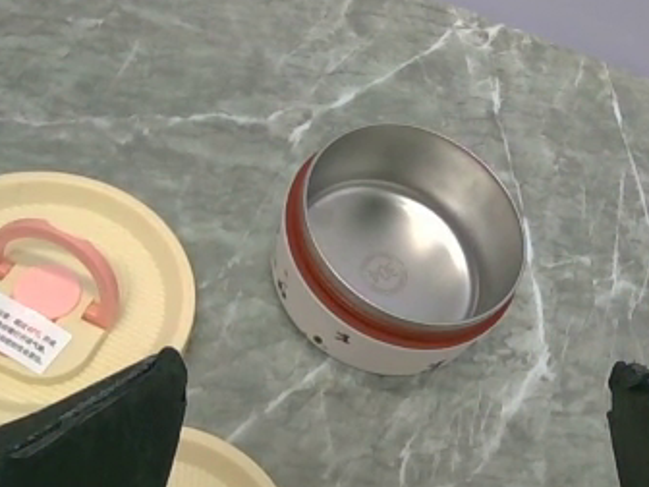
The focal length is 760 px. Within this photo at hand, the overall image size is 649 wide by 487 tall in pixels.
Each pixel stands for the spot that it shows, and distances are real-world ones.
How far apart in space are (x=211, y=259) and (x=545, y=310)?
182mm

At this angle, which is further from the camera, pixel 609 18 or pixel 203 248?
pixel 609 18

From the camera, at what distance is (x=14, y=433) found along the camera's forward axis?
0.350ft

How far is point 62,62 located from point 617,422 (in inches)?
13.74

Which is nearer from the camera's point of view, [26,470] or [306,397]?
[26,470]

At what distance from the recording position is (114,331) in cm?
32.2

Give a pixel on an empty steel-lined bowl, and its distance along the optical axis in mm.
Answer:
[404,246], 393 mm

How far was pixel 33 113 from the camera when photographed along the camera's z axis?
38.4 cm

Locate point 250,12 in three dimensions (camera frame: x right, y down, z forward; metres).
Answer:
(-0.042, -0.136, 0.463)

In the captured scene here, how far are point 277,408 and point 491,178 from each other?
0.15m

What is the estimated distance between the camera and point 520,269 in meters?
0.34

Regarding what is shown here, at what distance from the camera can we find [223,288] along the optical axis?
36.1cm

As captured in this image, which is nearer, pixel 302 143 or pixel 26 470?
pixel 26 470

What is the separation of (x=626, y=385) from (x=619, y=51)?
47.4 centimetres

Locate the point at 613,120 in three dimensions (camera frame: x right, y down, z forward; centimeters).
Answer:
(20.2, -8.6, 51.3)

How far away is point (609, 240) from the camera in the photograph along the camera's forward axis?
0.45 meters

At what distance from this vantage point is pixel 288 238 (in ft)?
1.11

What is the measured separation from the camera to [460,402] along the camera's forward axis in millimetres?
363
